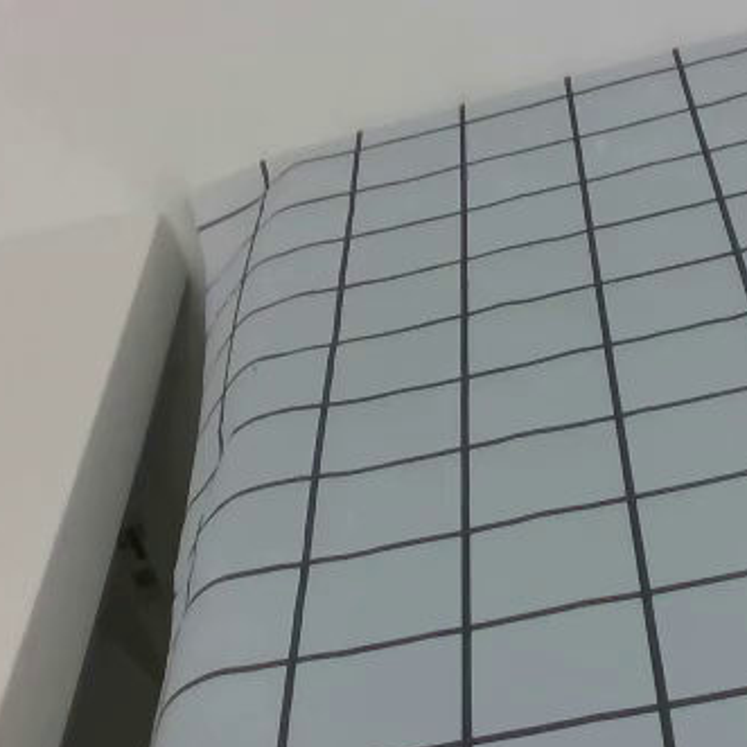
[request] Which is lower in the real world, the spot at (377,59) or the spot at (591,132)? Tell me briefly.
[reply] The one that's lower is the spot at (591,132).
